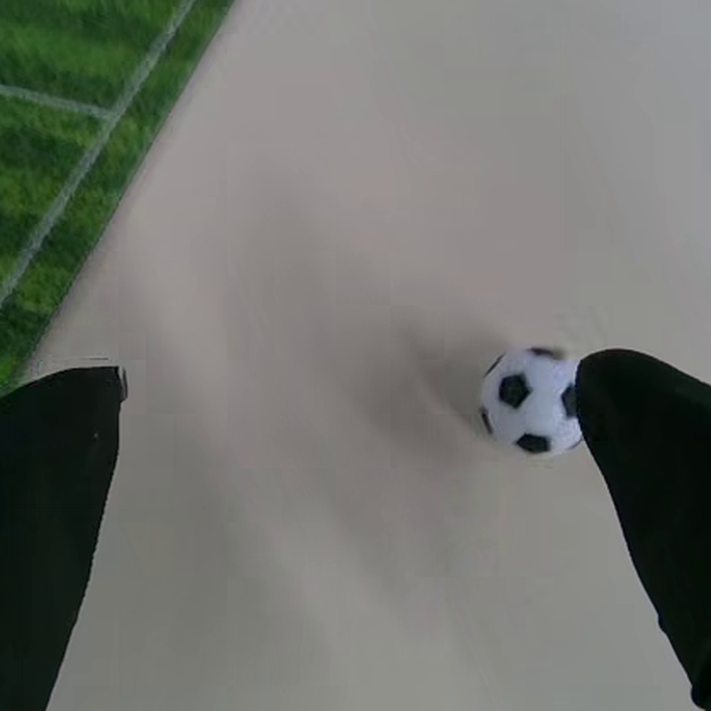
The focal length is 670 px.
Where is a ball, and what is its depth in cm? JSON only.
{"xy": [531, 399], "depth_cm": 13.1}
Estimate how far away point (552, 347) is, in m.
0.157
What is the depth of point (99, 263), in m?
0.165
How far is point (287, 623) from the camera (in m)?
0.129
